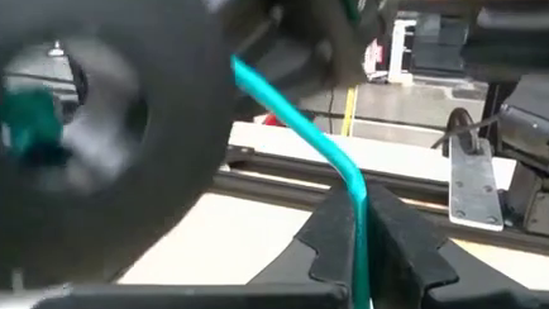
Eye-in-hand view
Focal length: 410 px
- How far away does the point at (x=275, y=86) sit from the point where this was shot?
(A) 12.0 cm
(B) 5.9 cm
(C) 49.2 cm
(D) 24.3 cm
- A
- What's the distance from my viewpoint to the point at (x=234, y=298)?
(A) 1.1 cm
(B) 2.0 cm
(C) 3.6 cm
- C
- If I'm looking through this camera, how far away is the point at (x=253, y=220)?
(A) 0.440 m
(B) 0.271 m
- A
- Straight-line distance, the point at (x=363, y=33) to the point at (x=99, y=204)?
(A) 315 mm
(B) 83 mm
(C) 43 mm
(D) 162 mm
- B
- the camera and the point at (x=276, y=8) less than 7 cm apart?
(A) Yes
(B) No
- B
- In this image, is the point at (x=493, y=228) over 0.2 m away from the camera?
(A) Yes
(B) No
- A
